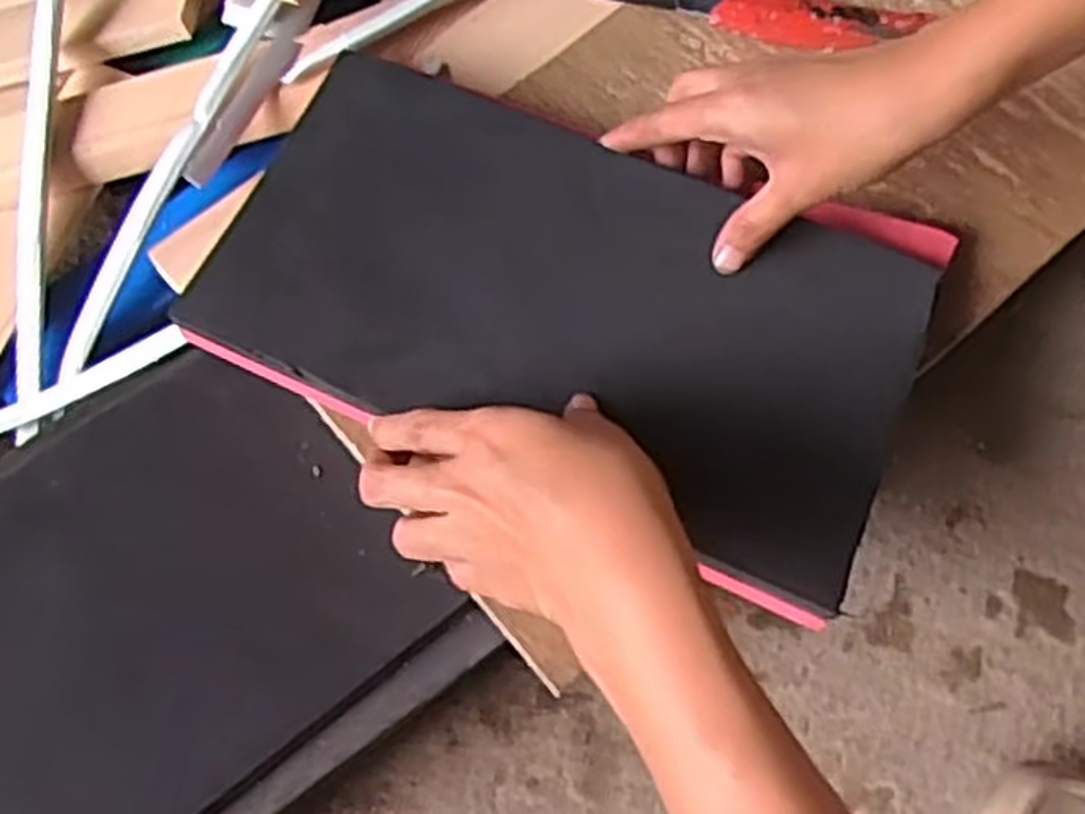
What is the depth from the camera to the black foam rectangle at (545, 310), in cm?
44.4
